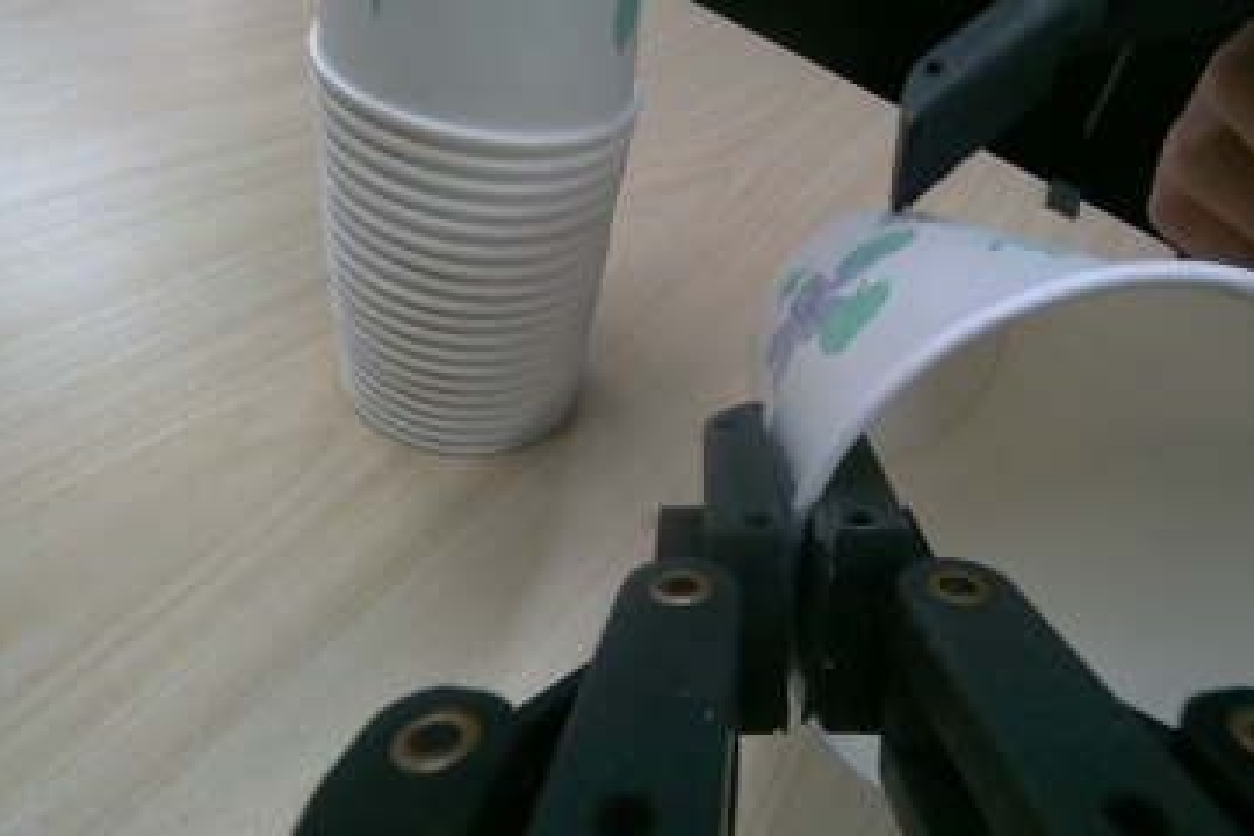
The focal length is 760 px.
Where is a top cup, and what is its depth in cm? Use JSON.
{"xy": [485, 64], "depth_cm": 14.1}
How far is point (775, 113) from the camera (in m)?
0.450
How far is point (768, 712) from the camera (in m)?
0.077
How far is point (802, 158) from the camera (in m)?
0.418
